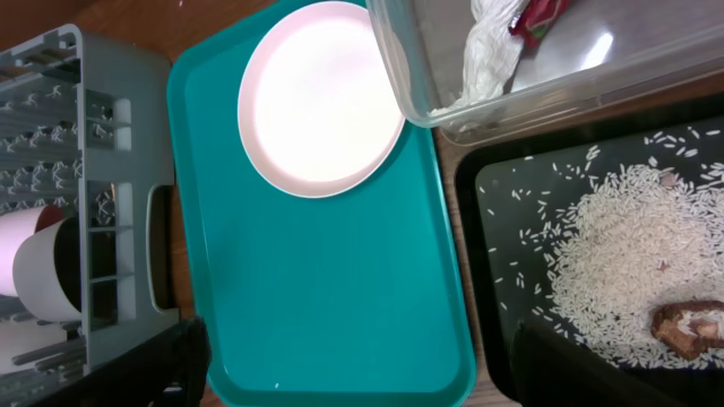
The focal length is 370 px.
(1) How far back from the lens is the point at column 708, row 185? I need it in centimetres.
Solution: Approx. 24.3 cm.
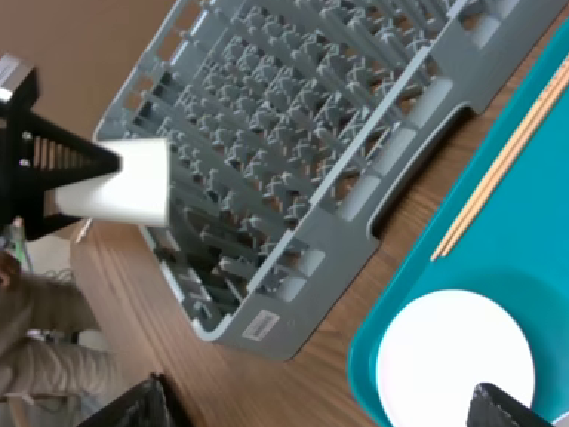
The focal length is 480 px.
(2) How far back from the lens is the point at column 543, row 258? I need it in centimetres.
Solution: Approx. 36.6 cm.
